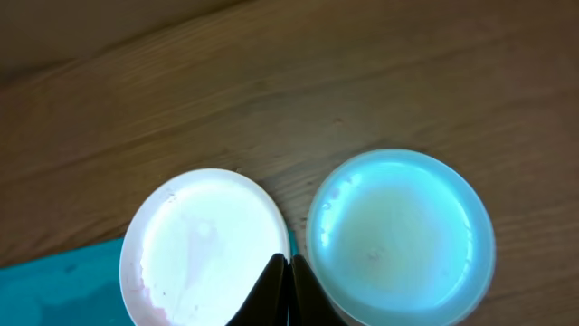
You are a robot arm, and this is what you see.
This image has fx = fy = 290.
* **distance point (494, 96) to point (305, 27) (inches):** 10
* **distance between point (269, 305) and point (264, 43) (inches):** 15
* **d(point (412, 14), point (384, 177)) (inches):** 9
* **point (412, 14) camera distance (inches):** 15
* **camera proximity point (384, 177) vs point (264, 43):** point (384, 177)
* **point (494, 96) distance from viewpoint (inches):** 13
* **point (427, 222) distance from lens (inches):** 12
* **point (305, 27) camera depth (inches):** 16
